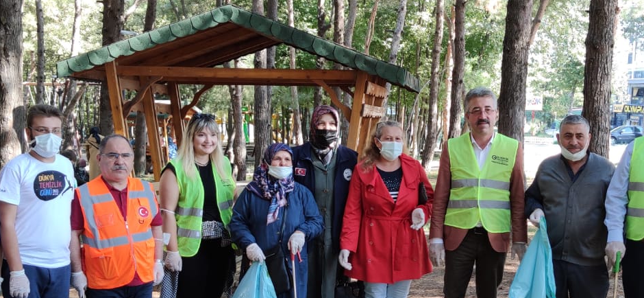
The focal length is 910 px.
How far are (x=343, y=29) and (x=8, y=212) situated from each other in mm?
20427

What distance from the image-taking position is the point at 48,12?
40.1 metres

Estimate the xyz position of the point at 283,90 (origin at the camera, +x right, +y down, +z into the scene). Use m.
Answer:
(-1.27, -1.96, 31.13)

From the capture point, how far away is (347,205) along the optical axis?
5745mm

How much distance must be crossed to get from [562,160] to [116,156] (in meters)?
2.59

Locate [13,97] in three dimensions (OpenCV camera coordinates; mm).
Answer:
(-2888, -469, 8846)

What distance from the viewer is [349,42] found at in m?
20.3

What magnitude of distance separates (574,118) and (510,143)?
44 centimetres

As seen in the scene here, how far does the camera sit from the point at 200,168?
18.8 feet

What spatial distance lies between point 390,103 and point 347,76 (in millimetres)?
31434

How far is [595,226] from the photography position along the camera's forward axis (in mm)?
5247

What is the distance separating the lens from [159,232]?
5.41 meters

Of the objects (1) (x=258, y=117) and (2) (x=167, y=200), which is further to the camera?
(1) (x=258, y=117)

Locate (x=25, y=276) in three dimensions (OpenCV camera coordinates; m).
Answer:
(-1.51, 0.65, 4.74)

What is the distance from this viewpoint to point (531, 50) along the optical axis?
119 ft

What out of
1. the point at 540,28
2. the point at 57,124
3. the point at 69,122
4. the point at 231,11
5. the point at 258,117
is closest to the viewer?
the point at 57,124

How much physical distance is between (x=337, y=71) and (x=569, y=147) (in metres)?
3.16

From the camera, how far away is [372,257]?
568cm

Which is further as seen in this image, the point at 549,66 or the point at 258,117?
the point at 549,66

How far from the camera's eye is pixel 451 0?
1163 inches

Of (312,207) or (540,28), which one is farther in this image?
(540,28)

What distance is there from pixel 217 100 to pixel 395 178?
33.1 meters

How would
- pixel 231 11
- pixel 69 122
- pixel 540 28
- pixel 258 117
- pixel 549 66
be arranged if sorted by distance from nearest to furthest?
pixel 231 11 < pixel 258 117 < pixel 69 122 < pixel 540 28 < pixel 549 66
